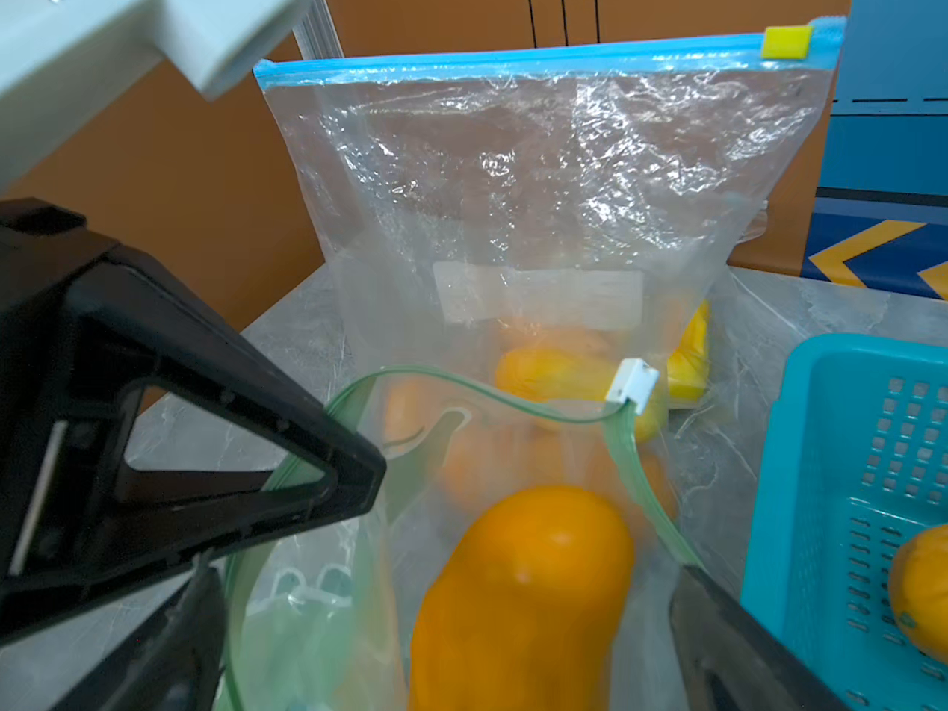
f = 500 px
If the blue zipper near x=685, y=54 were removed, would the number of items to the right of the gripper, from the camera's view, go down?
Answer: Yes.
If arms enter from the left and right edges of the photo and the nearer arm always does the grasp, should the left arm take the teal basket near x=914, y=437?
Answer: No.
